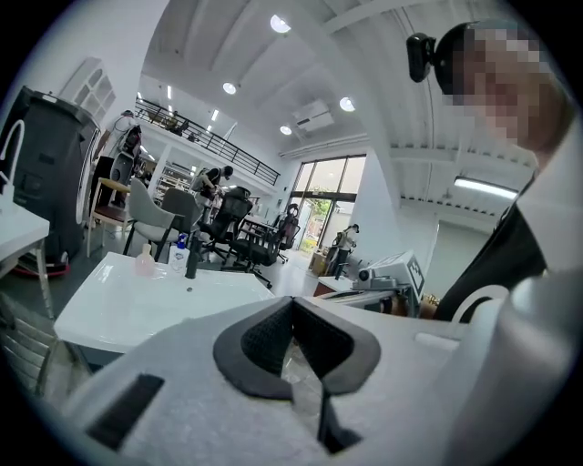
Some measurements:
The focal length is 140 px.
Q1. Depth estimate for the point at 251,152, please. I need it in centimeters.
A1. About 599.3 centimeters

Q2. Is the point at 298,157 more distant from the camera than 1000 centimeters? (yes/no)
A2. No

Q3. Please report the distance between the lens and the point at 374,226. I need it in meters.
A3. About 3.579 meters

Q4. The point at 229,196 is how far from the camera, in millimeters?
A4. About 1753 millimeters

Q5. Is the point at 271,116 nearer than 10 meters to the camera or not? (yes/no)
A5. Yes

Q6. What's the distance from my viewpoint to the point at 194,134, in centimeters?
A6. About 418.2 centimeters

